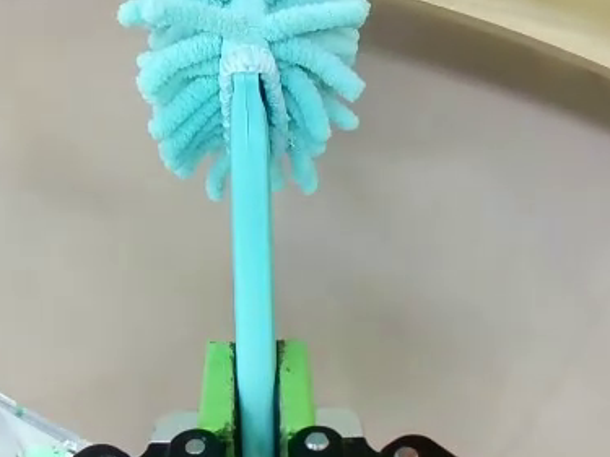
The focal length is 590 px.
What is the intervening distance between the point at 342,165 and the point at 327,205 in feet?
0.111

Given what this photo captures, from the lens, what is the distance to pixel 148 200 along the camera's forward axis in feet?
1.637

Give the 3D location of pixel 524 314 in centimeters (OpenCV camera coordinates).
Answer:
(17.0, 6.6, 43.4)

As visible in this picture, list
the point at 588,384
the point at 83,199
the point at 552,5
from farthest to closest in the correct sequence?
1. the point at 83,199
2. the point at 588,384
3. the point at 552,5

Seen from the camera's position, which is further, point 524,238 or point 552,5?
point 524,238

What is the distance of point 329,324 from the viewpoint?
1.527ft

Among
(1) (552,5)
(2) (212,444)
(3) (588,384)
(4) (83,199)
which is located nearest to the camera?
(2) (212,444)

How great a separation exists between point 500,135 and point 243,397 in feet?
1.205

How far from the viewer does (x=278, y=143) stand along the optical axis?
14.9cm

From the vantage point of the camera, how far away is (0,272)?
1.749 ft

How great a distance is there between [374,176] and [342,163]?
2.8 centimetres

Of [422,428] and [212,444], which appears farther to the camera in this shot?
[422,428]

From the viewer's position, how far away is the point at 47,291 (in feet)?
1.710

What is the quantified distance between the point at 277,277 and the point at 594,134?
0.907 ft

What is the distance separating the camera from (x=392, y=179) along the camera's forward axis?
0.456 meters

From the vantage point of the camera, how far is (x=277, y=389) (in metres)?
0.129

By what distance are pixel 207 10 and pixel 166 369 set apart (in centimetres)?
41.1

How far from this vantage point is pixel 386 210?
45.7 cm

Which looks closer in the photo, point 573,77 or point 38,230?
point 573,77

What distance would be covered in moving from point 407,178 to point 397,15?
0.132 metres

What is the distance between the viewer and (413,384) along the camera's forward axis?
45.1cm

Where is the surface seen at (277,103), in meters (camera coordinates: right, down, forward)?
(-0.006, -0.030, 0.141)

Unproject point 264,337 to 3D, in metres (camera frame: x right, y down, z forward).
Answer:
(-0.009, 0.025, 0.133)
